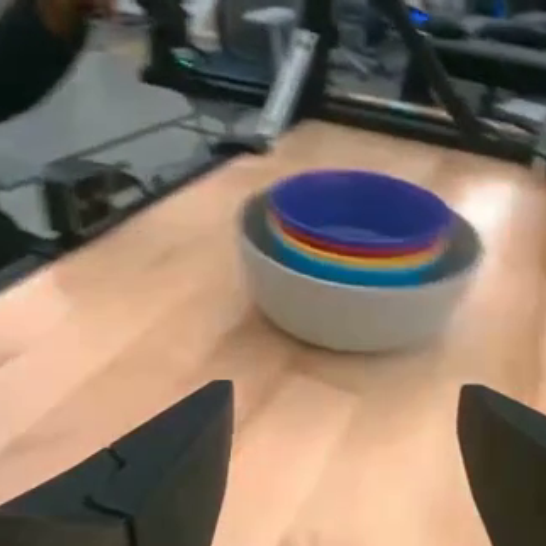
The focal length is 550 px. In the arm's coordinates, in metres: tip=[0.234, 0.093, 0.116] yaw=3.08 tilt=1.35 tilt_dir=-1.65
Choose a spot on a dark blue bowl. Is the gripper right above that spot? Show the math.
Dark blue bowl: pixel (360, 207)
Going straight down, the gripper lands: below the picture
Error right in the picture ≈ 0.034 m
Error up in the picture ≈ 0.289 m
Picture right, in the arm's axes = (cos(yaw), sin(yaw)) = (cos(3.08), sin(3.08)) = (-0.998, 0.062)
Picture up, in the arm's axes = (-sin(yaw), cos(yaw)) = (-0.062, -0.998)
Move = error right × picture right + error up × picture up = 0.034 × (-0.998, 0.062) + 0.289 × (-0.062, -0.998) = (-0.052, -0.286) m
Goal = tip + move = (0.234, 0.093) + (-0.052, -0.286) = (0.182, -0.193) m
Distance to move = √((-0.052)² + (-0.286)²) = 0.291 m
Lined up (within 0.02 m)? 0.291 ≥ 0.02, so no
